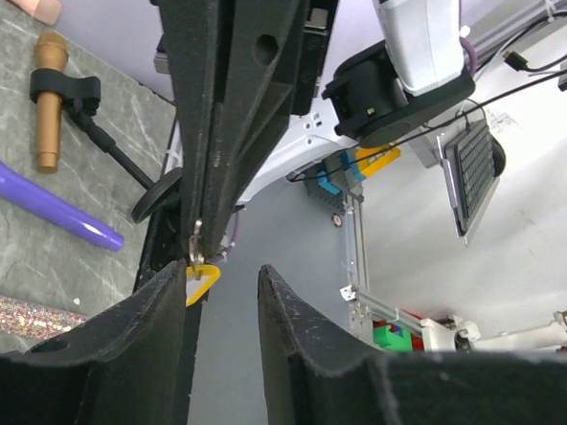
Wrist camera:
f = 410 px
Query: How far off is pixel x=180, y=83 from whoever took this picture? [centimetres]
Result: About 14.2 cm.
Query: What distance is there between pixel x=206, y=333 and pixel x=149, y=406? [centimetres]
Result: roughly 56.8 cm
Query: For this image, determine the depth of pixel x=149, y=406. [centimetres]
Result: About 9.6 cm from the camera.
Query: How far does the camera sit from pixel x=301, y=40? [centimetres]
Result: About 16.0 cm.
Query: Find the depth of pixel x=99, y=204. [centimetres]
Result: 59.4 cm, roughly.
